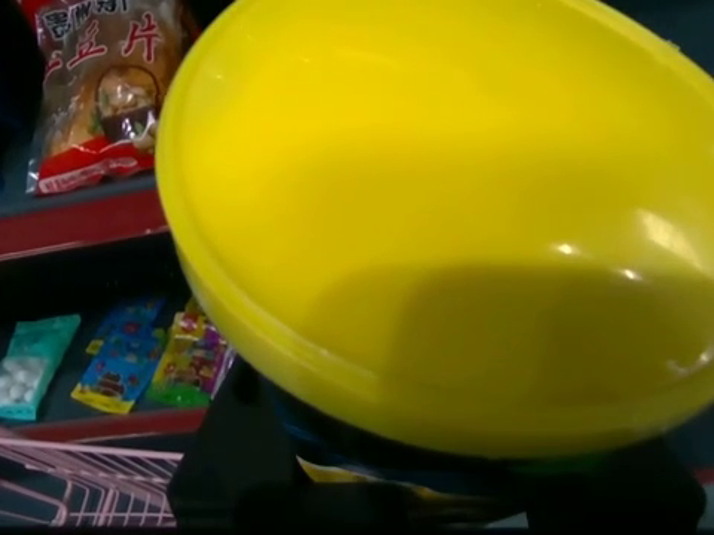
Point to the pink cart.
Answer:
(42, 468)

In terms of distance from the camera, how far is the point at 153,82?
0.452 metres

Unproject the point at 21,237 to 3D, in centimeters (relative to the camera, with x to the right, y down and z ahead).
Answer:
(-31.9, -2.9, 46.7)

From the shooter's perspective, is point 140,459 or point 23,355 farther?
point 23,355

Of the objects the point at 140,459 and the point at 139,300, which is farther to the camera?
the point at 139,300

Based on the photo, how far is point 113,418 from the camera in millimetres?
764

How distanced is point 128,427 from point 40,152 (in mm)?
468

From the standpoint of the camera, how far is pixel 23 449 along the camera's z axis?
0.531 m

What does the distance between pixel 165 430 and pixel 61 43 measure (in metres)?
0.546

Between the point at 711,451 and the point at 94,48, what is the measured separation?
3.928ft

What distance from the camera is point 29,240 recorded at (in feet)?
1.531

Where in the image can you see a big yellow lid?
[488, 222]

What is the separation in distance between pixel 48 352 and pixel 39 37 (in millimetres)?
580

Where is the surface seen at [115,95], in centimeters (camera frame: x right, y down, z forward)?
(-22.0, -15.7, 44.8)

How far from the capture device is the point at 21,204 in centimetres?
47.2

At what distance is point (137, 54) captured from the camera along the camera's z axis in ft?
1.505

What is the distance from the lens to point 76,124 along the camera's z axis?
1.498 feet

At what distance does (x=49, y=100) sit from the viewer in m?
0.475

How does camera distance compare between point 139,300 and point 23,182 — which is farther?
point 139,300
